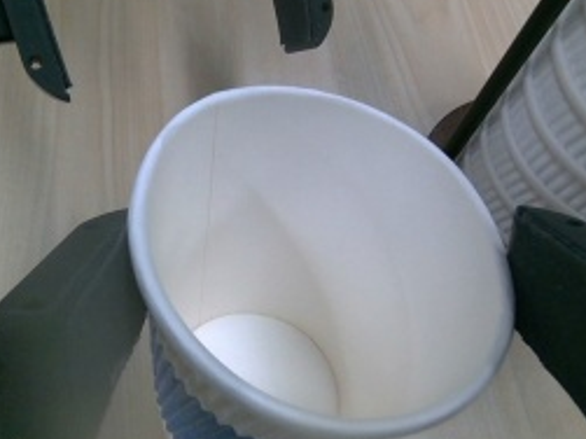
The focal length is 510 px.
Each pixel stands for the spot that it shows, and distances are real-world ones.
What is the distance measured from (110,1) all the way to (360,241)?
0.621ft

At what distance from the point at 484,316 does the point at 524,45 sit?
3.53 inches

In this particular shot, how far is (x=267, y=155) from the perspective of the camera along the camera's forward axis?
0.385 feet

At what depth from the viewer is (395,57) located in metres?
0.247

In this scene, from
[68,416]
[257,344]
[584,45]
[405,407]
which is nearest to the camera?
[68,416]

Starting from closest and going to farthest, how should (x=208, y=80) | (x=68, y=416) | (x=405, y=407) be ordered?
(x=68, y=416)
(x=405, y=407)
(x=208, y=80)

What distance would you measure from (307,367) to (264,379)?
0.014m

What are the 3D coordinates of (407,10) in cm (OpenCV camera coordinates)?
(5.9, -10.9, 26.2)

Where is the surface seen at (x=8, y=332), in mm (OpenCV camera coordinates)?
(-36, 14, 63)

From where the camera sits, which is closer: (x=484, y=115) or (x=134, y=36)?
(x=484, y=115)

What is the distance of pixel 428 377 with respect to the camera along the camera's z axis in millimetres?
97

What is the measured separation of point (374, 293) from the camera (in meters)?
0.133

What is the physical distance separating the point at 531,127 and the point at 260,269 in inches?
3.59

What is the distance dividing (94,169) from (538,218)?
170 millimetres

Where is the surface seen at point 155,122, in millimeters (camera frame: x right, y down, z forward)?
(-60, -42, 216)

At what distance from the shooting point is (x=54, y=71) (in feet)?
0.395

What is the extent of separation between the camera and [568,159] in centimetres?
14.0

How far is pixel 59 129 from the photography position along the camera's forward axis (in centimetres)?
20.9

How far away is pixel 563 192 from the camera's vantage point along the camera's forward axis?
14.8 cm

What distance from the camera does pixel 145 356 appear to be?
17.7 cm

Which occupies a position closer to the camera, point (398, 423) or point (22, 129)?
point (398, 423)

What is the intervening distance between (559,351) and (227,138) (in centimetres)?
7.2

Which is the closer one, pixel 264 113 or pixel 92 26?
pixel 264 113
